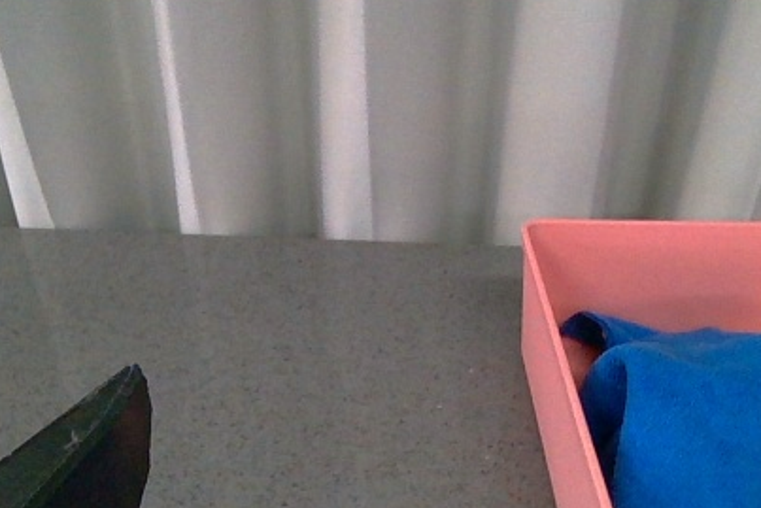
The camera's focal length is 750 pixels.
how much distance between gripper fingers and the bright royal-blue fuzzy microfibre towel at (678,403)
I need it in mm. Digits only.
290
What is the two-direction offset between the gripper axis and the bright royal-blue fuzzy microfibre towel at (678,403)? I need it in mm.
128 to the right, then 180 down
